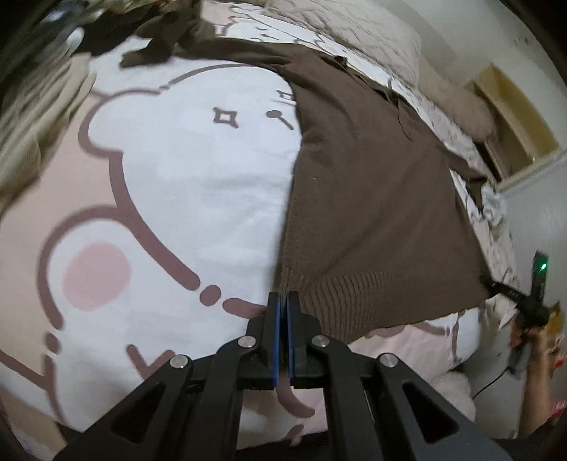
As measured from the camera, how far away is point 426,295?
19.7 centimetres

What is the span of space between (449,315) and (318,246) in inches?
8.94

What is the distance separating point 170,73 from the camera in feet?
0.58

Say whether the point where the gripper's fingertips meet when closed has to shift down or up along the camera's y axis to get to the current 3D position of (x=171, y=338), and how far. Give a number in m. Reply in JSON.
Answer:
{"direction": "down", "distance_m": 0.022}

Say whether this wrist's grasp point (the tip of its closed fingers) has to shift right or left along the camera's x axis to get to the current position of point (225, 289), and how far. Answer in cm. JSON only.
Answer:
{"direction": "left", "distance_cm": 3.4}

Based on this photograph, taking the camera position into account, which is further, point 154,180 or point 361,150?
point 361,150

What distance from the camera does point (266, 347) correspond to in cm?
7.6

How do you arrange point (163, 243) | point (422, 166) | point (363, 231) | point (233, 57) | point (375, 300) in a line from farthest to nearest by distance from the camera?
point (422, 166) → point (233, 57) → point (363, 231) → point (375, 300) → point (163, 243)

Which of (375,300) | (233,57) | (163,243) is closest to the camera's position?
(163,243)

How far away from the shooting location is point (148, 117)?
0.15m

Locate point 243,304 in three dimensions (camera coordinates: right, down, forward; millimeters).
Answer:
(-24, 41, 131)

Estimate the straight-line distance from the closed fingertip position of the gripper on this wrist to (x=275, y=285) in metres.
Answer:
0.01

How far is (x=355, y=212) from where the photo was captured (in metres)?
0.19

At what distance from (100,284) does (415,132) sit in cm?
54.8

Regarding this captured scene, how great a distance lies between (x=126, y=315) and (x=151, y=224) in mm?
60

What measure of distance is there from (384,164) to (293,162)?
13.7cm

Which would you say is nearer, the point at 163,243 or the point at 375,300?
the point at 163,243

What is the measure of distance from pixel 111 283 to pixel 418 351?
0.899 ft

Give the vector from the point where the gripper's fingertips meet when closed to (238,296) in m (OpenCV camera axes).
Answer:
(-0.027, 0.001, 0.001)

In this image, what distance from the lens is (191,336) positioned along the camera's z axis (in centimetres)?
11.0

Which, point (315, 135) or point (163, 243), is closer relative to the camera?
point (163, 243)

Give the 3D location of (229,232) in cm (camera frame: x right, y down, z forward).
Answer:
(-3.5, -0.5, 14.4)

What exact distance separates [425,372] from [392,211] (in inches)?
7.46

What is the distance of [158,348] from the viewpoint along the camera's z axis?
0.10 m

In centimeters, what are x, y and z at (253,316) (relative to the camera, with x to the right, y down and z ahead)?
(-1.7, 4.8, 13.0)

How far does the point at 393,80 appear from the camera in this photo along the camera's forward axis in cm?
51.0

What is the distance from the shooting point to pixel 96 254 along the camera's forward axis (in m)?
0.10
